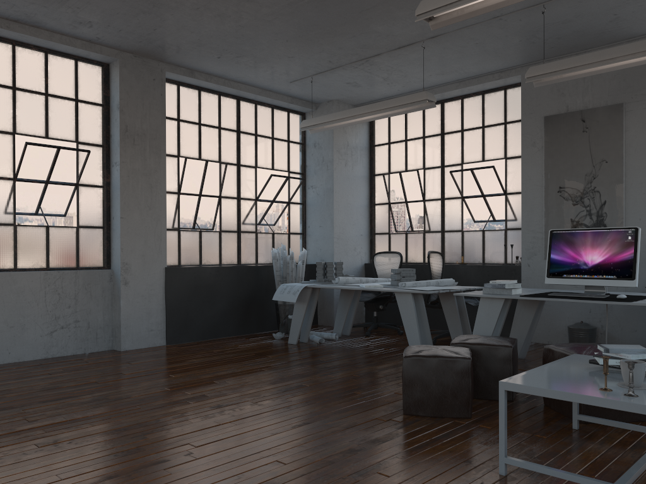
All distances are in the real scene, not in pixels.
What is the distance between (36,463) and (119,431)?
0.56m

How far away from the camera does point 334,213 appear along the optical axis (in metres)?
8.03

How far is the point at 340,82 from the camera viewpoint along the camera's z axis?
7.23 m

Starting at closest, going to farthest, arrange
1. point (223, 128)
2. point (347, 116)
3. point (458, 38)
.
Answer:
point (458, 38) → point (347, 116) → point (223, 128)

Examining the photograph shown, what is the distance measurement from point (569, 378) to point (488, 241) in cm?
476

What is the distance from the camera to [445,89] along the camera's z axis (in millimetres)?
7344

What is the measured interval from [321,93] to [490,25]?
2.81m

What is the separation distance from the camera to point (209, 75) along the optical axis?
6.89 metres

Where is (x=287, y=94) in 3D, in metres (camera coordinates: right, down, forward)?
(-0.48, -2.26, 7.73)

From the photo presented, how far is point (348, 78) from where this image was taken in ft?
23.1

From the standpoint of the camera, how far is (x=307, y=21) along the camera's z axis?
5305mm

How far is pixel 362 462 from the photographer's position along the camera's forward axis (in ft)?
9.21

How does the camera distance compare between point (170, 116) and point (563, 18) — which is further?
point (170, 116)

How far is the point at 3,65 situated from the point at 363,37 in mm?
3558

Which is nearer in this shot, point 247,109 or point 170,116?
point 170,116

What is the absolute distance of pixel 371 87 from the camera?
7.43 meters

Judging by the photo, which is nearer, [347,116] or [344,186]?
[347,116]

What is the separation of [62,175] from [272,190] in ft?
9.28

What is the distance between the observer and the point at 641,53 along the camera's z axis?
14.2 feet

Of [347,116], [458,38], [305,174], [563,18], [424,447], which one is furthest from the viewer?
[305,174]

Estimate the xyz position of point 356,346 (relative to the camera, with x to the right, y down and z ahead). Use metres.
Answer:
(0.38, 1.00, 6.33)

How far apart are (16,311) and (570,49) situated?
6.37 meters

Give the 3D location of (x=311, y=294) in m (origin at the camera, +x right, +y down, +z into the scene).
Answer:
(-0.14, 0.43, 6.51)
